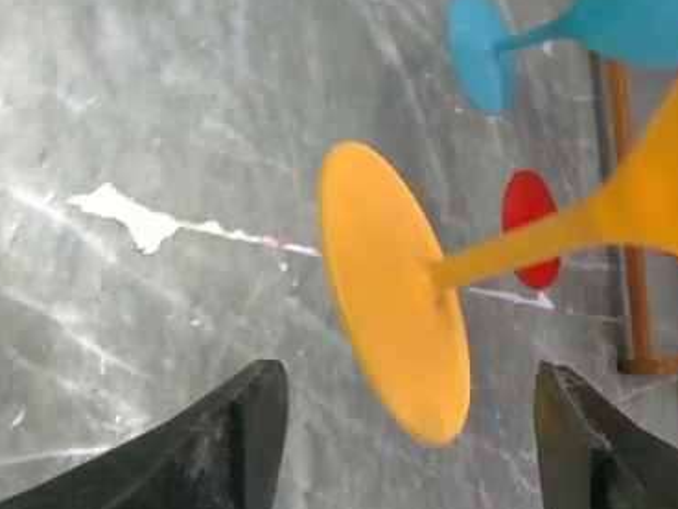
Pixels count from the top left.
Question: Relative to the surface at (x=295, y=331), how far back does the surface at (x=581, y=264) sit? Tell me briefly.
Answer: About 21.1 cm further away.

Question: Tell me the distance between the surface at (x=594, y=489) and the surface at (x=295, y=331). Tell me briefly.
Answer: Best guess: 24.9 cm.

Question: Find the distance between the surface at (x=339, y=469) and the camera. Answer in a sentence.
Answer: That's 34.3 cm.

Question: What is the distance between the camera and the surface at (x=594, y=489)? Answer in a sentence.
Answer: Its depth is about 9.0 cm.

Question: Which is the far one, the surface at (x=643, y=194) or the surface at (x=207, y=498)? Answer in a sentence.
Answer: The surface at (x=643, y=194) is further.

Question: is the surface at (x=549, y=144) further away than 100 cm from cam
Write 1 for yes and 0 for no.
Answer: 0

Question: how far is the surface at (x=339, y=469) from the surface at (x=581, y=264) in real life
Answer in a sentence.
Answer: They're about 27.7 cm apart.

